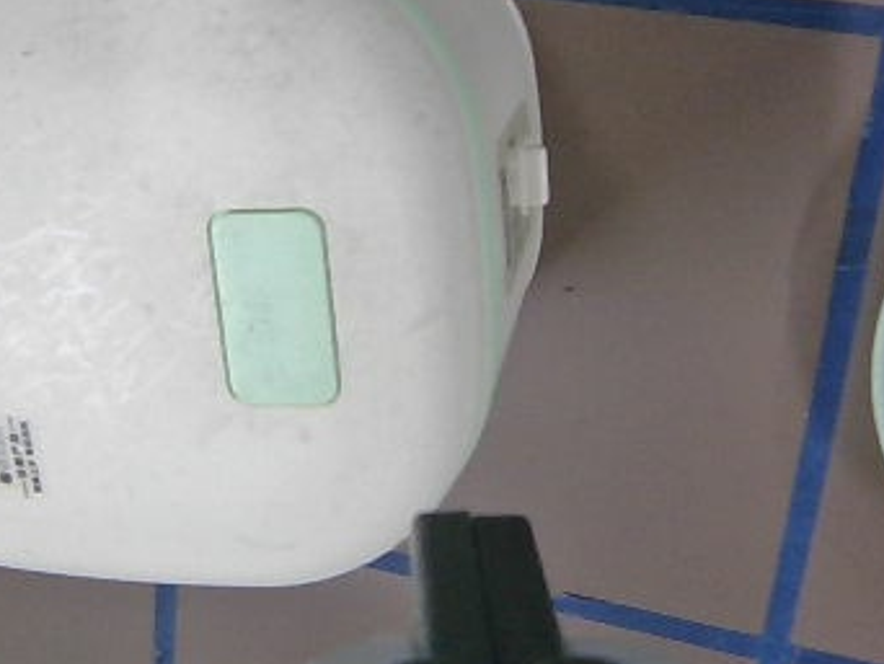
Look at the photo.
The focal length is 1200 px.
If a sheet slid horizontally across the camera's lens and covered the button at pixel 275,306 before the cooker, which side did it come in from, right or left?
right

When the button at pixel 275,306 and the cooker are slid together sideways, which edge of the cooker makes contact, left or right?
right

Which of the button at pixel 275,306 or the cooker would a wiper moving upward from the image's bottom border reach sooner?
the button

If this picture were rotated 90 degrees counterclockwise, which of the button at pixel 275,306 or the cooker would be further left?
the cooker

